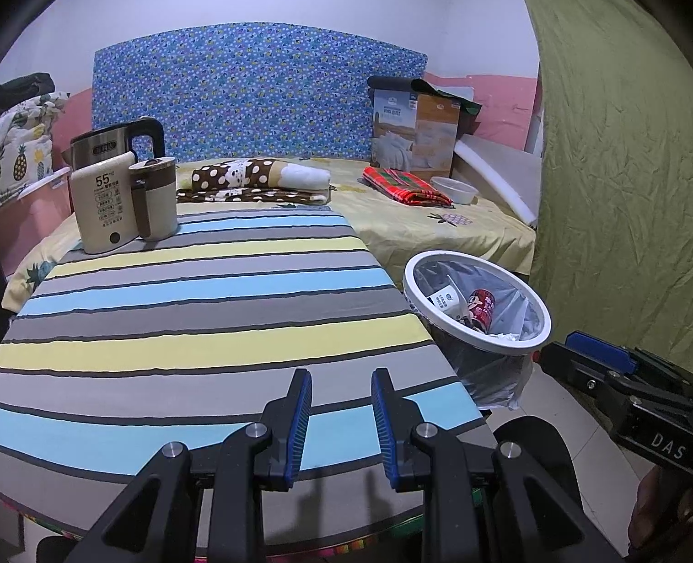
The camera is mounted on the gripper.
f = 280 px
<question>How far off is point [295, 243] from whoever took this picture?</question>
<answer>I'd say 44.0 centimetres.</answer>
<question>I'd like the distance from the camera to point [293, 369].</question>
<answer>Around 23.5 centimetres.</answer>
<question>What depth does the camera see point [407, 401] at?</question>
<answer>9.4 centimetres from the camera.</answer>
